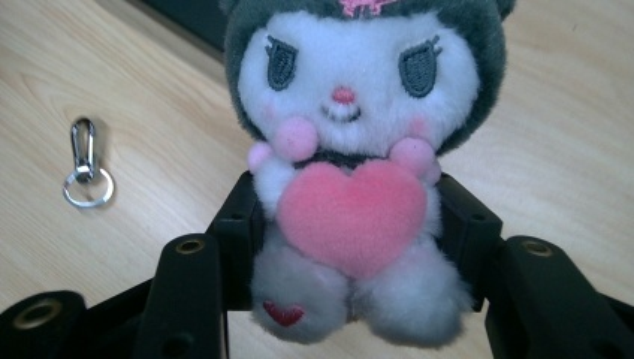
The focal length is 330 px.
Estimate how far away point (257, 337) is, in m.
0.207
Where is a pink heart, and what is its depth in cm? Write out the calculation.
Location: (350, 217)
Edge pixels: (294, 181), (412, 240)
Apparent size = √((412 - 294)² + (240 - 181)²) = 132 px
Physical size ≈ 2.7 cm
Distance = focal length · physical size / apparent size = 330 · 2.7 / 132 = 6.8 cm
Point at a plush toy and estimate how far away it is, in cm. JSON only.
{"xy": [364, 78], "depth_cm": 6.4}
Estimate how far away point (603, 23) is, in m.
0.224
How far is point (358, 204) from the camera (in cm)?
6.3
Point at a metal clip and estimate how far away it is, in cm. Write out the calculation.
Location: (82, 130)
Edge pixels: (88, 118), (88, 207)
Apparent size = 207 - 118 = 89 px
Physical size ≈ 6.3 cm
Distance = focal length · physical size / apparent size = 330 · 6.3 / 89 = 23.4 cm
